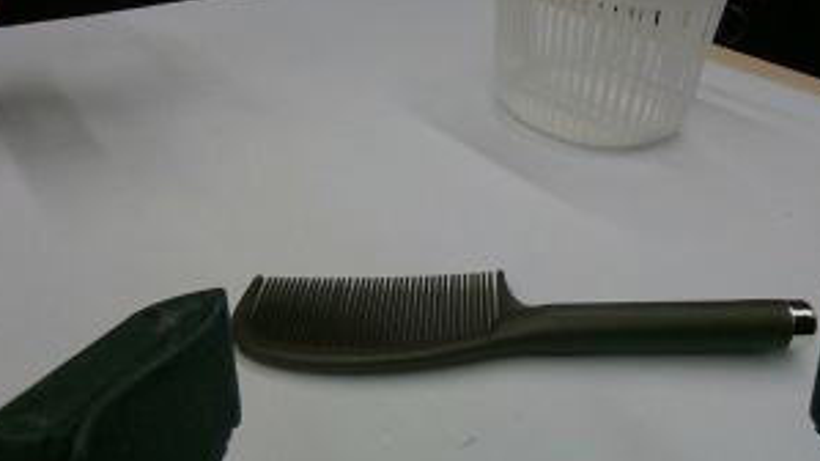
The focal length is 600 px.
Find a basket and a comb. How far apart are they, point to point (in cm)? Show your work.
Basket: at (607, 34), depth ≈ 30.3 cm
Comb: at (511, 325), depth ≈ 22.1 cm
Difference in the image plane ≈ 15.2 cm
Depth difference = 30.3 − 22.1 = 8.2 cm
Distance = √(difference in the image plane² + depth difference²) = √(15.2² + 8.2²) = 17.3 cm
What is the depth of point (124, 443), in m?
0.060
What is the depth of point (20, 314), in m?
0.233
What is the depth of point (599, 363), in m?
0.222
